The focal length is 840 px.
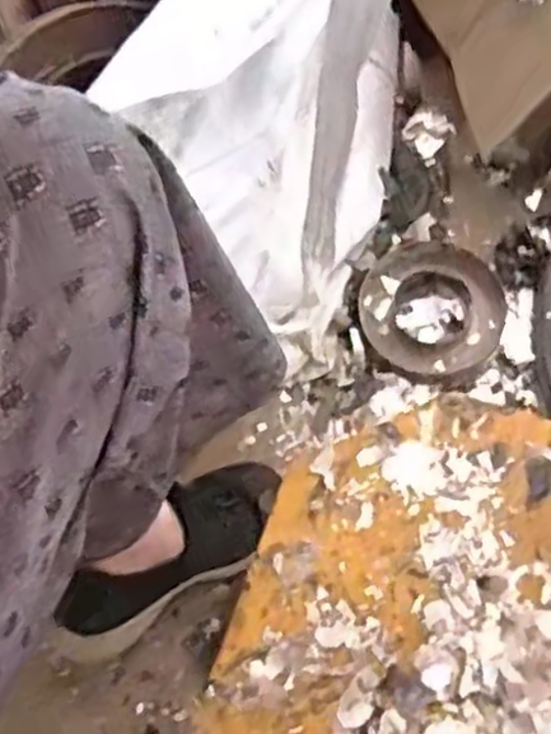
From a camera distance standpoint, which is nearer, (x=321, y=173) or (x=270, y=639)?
(x=270, y=639)

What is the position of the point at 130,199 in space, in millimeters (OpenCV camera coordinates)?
(-62, -72, 377)

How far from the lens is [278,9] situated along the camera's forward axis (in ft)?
1.931

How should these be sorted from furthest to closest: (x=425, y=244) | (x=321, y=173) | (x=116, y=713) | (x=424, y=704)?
(x=425, y=244) > (x=116, y=713) > (x=321, y=173) > (x=424, y=704)

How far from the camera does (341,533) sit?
0.532 meters

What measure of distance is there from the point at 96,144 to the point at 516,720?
39.2 centimetres

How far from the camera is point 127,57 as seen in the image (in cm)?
57.3

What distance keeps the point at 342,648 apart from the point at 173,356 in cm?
21.3

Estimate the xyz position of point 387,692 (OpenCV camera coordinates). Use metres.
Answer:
(0.068, 0.198, 0.494)

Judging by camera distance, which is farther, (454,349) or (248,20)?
(454,349)

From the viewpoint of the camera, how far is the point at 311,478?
21.57 inches

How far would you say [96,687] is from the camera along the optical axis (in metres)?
0.792

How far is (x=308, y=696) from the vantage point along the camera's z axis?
50.2cm

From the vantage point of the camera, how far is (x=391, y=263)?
88.5 cm

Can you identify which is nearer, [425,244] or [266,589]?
[266,589]

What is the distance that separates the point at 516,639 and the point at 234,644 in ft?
0.573

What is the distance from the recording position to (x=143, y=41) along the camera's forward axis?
57.6 cm

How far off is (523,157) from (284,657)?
63.2 centimetres

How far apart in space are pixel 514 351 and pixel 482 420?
329 mm

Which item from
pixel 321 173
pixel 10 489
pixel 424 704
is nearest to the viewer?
pixel 10 489

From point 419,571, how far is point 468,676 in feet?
0.227

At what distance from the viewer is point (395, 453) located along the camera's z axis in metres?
0.547

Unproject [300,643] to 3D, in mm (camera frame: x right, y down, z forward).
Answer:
(16, 173, 515)
